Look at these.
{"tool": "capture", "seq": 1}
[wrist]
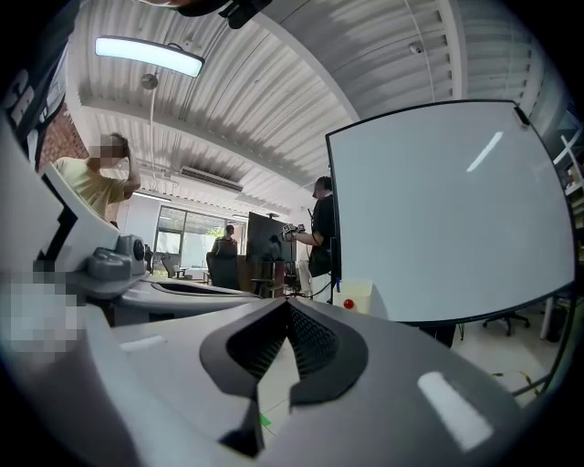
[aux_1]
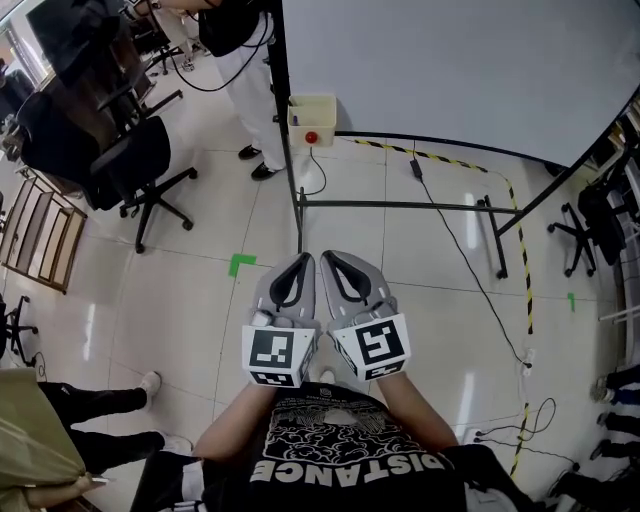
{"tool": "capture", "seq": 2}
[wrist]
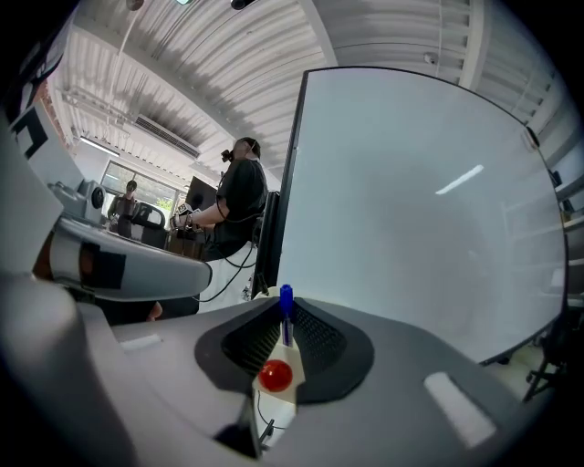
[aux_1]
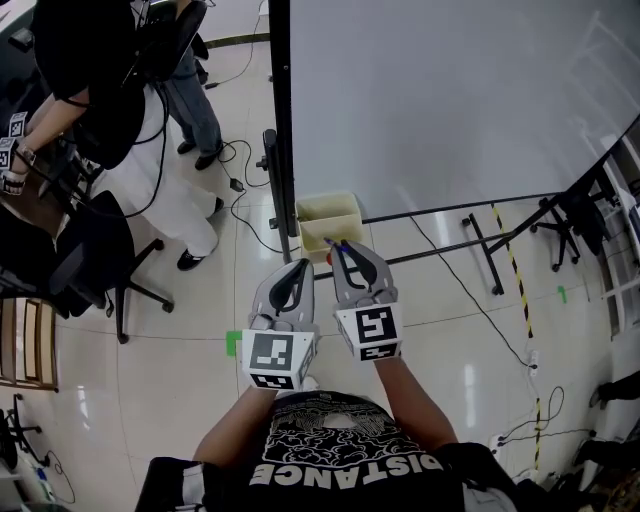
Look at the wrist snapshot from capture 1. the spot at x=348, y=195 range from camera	55.1 centimetres
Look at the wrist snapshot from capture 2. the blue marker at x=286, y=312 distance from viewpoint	9.5 centimetres
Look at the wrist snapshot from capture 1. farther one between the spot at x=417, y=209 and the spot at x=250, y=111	The spot at x=250, y=111
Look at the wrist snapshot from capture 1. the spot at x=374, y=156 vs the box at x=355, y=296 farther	The spot at x=374, y=156
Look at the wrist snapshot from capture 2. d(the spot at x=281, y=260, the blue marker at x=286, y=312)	13.5 centimetres
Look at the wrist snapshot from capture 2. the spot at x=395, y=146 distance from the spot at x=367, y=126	7.9 centimetres
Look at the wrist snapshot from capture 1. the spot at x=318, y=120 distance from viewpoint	169.2 centimetres
